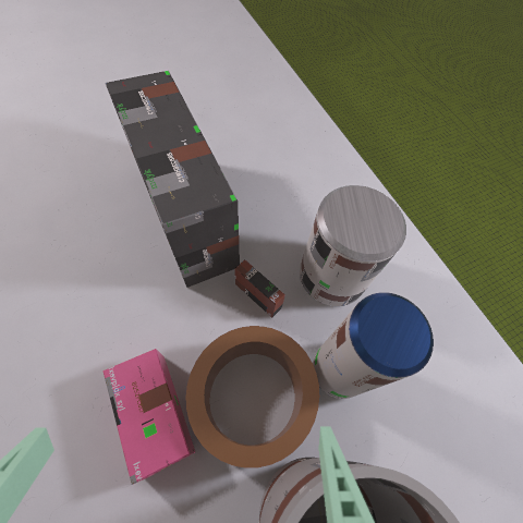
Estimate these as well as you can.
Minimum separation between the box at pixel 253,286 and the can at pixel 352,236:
0.032 m
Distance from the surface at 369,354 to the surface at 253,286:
0.144 m
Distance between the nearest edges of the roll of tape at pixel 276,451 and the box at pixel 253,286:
0.024 m
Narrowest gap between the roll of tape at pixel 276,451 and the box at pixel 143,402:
0.008 m
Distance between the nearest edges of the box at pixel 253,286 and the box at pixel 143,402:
0.096 m
